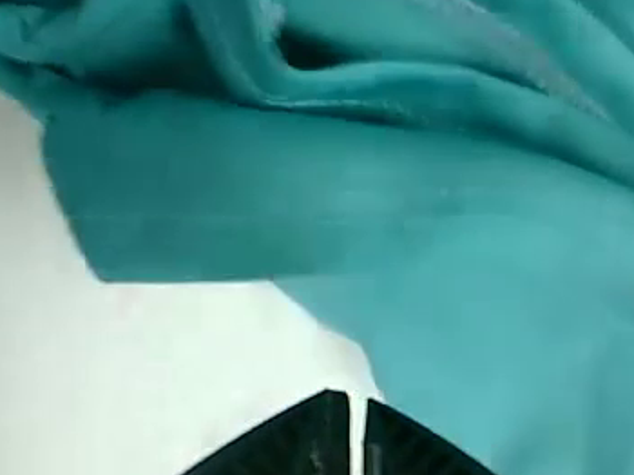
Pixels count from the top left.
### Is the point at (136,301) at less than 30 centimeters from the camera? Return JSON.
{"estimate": true}

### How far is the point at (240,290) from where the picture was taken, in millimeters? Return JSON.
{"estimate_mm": 182}

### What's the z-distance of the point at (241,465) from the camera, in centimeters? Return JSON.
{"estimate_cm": 11.0}

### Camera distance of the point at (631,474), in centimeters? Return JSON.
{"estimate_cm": 17.5}

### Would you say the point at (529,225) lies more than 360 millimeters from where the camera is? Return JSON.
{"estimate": false}

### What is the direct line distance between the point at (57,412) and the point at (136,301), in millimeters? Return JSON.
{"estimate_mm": 39}

